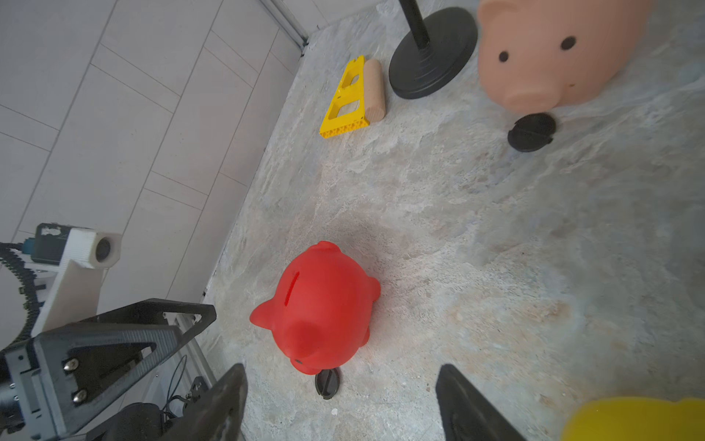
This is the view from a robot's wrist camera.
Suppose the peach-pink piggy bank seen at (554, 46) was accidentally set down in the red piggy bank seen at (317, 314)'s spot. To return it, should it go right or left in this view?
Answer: Right
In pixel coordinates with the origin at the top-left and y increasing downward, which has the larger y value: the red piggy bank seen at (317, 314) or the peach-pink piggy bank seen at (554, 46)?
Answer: The red piggy bank
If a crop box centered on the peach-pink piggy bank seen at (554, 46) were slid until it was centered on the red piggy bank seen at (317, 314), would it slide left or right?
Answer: Left
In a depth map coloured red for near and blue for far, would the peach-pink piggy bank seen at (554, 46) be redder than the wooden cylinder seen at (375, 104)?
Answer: Yes
